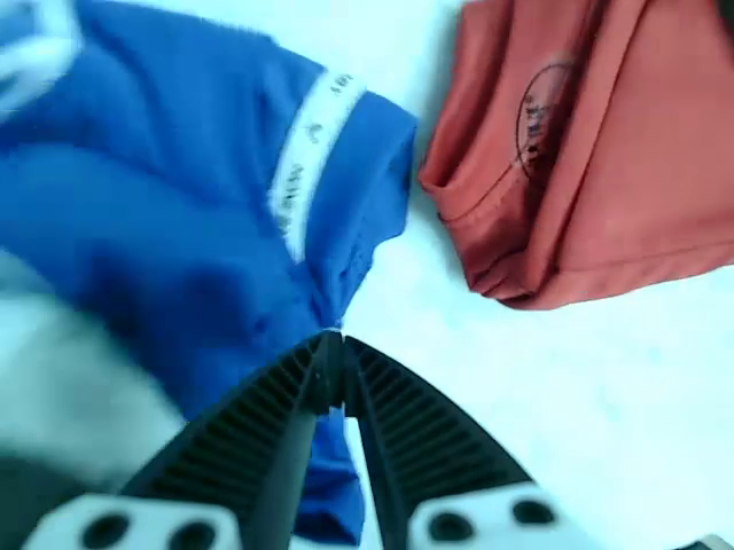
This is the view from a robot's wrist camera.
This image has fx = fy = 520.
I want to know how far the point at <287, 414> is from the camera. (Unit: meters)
0.101 meters
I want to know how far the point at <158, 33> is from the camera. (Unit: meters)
0.129 meters
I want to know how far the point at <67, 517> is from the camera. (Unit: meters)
0.072 meters
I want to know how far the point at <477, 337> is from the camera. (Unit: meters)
0.195 meters
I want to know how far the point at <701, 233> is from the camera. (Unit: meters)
0.161 meters
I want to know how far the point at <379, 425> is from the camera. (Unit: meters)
0.098 meters
